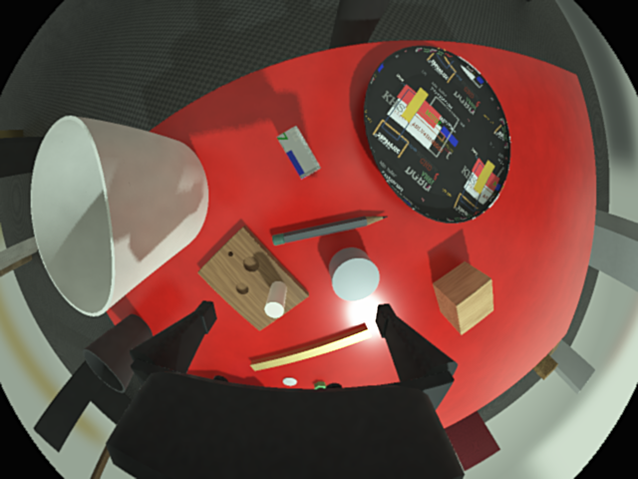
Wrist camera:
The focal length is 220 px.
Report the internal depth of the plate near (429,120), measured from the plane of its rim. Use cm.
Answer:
1.9 centimeters
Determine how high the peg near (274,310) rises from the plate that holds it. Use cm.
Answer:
3.9 centimeters
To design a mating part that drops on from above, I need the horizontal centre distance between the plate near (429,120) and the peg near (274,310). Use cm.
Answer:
23.6 centimeters
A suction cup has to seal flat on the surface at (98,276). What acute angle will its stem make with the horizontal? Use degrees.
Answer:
1°
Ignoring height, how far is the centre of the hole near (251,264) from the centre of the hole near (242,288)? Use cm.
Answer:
3.0 centimeters
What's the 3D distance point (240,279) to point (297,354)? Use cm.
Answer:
11.8 centimeters
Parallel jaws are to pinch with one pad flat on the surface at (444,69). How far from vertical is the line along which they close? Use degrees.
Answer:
21°
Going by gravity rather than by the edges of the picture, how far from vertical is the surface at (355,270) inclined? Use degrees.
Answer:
90°
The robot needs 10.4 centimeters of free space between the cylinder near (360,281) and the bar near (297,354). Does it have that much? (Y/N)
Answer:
N
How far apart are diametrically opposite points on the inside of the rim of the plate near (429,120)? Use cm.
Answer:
18.6 centimeters
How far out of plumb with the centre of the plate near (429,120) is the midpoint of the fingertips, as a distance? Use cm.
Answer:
20.1 centimeters
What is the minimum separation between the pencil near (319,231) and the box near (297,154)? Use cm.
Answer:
4.5 centimeters
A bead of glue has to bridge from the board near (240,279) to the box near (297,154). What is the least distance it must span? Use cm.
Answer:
7.0 centimeters
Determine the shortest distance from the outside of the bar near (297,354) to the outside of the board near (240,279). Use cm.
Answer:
5.0 centimeters
